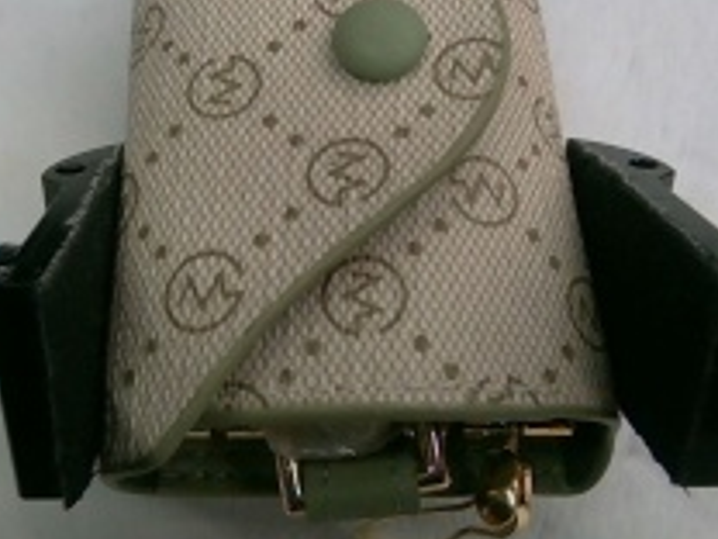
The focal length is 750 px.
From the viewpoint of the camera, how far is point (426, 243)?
86mm

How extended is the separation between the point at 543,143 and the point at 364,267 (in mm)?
29

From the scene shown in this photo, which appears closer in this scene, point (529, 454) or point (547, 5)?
point (529, 454)

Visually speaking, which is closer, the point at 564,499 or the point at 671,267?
the point at 671,267

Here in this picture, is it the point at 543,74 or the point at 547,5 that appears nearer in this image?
the point at 543,74

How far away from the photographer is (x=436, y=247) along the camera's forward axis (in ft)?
0.28

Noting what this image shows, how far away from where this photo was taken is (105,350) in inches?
3.38

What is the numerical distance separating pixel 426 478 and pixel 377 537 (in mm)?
24

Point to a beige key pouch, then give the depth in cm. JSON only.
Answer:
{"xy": [336, 167], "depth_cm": 8.7}

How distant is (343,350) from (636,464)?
0.06m

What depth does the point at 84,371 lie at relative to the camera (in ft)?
0.26

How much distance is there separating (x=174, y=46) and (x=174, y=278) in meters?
0.03

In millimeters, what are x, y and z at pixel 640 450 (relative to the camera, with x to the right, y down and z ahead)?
(41, 26, 115)

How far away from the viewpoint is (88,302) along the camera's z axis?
3.17 inches

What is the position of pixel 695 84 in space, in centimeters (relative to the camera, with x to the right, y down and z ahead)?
(6.3, -3.5, 14.5)

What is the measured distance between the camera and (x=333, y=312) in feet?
0.27

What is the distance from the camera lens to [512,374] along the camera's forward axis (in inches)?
3.30

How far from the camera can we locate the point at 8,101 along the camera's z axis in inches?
5.14
